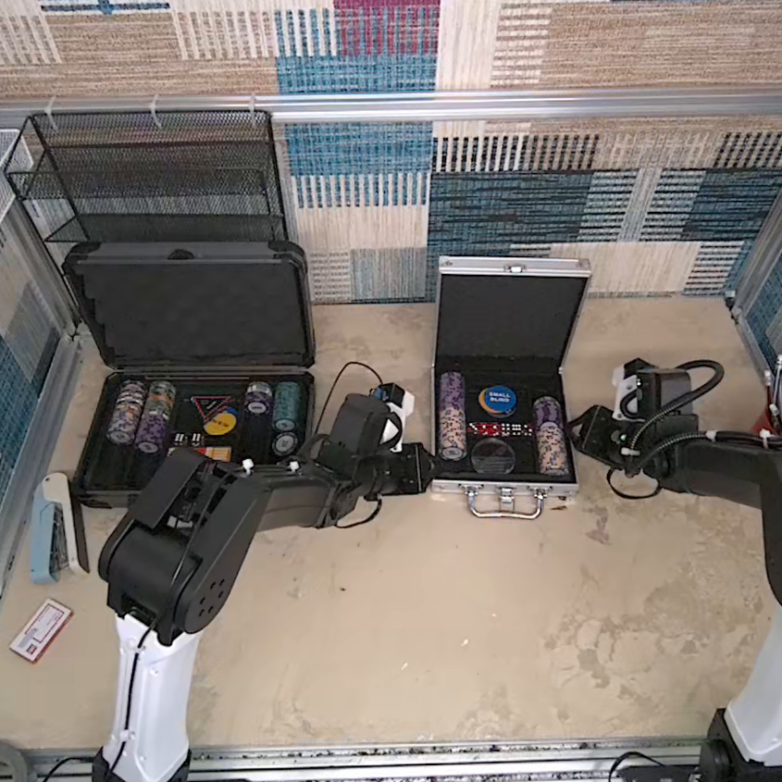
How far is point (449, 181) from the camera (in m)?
1.083
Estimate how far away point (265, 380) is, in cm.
107.6
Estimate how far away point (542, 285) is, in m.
0.988
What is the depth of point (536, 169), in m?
1.076
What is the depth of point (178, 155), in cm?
104.0
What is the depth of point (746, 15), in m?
0.888
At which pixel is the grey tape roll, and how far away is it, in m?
(12, 756), 0.771 m
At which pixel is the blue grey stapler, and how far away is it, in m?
(54, 527), 0.939 m
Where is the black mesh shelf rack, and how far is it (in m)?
(111, 176), 1.055 m
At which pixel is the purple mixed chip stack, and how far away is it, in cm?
(152, 429), 102.1 cm
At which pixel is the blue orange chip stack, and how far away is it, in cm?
(121, 428), 102.2 cm
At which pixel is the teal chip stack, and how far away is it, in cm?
(289, 395), 105.9 cm
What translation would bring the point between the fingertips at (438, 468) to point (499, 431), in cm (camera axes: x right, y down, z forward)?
9.5, -4.9, 4.8
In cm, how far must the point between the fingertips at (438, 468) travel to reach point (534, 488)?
13.5
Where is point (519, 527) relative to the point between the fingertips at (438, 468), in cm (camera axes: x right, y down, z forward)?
11.0, 7.8, -2.6
